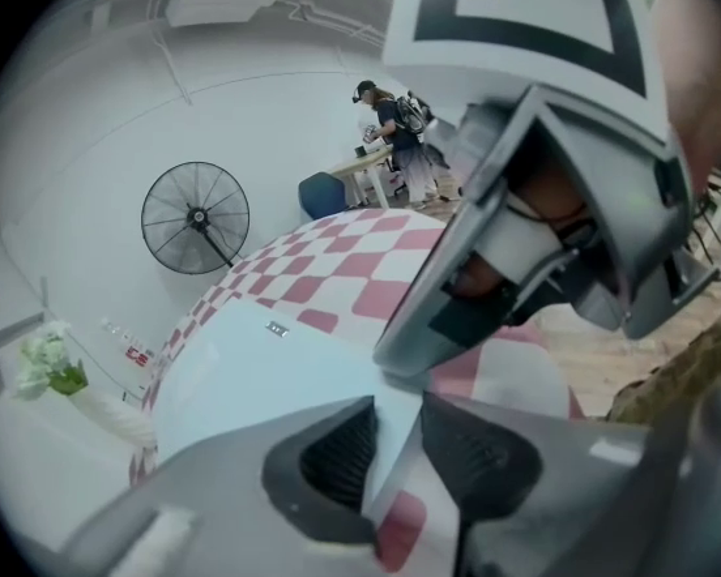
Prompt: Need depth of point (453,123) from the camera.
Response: 7.9 cm

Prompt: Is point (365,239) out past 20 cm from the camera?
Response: yes

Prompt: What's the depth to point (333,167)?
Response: 226.2 cm

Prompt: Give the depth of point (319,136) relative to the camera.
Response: 221.8 cm

